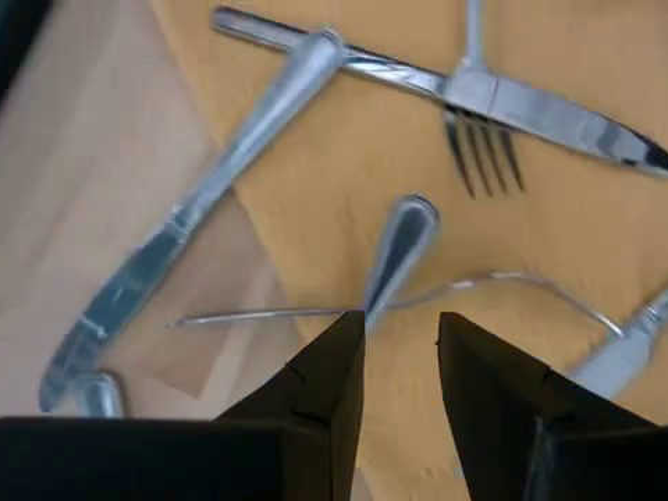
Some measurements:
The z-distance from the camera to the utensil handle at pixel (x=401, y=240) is 19.7cm.
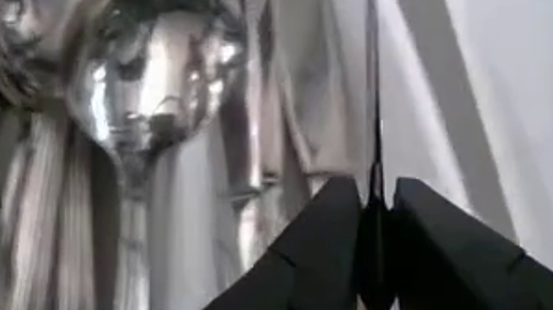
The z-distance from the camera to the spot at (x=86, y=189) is 13.0cm.
